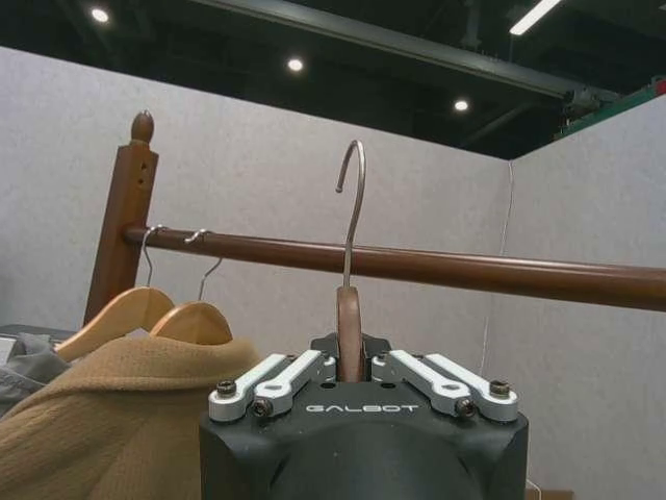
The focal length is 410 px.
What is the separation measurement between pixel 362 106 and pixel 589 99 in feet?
5.890

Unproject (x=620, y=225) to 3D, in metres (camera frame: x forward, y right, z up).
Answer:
(1.405, 1.012, 0.098)

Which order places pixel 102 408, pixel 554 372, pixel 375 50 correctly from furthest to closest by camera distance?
pixel 375 50 > pixel 554 372 > pixel 102 408

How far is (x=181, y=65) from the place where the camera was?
12.164ft

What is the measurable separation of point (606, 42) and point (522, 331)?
2.650m

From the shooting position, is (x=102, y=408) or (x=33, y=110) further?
(x=33, y=110)

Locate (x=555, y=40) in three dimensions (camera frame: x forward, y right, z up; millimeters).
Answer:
(3359, 1876, 1774)

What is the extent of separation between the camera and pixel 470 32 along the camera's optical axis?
3.230 m

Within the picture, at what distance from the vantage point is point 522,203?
2035 mm

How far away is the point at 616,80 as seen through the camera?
3.279 meters

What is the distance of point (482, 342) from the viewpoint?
2087mm

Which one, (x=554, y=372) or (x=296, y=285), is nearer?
(x=554, y=372)

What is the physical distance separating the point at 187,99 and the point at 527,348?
6.216ft

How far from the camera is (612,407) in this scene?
130.7 cm

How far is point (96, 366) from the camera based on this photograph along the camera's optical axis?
0.326 meters

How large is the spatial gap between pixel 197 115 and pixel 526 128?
3.190m

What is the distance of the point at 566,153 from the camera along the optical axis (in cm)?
177.6
